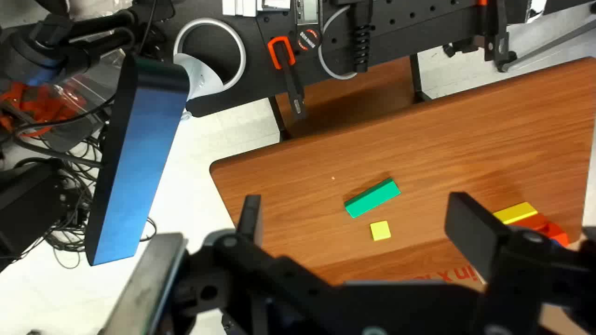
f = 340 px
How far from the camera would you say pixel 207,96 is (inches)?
18.5
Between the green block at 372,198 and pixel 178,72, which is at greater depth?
green block at 372,198
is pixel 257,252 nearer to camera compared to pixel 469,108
Yes
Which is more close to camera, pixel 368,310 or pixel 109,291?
pixel 368,310
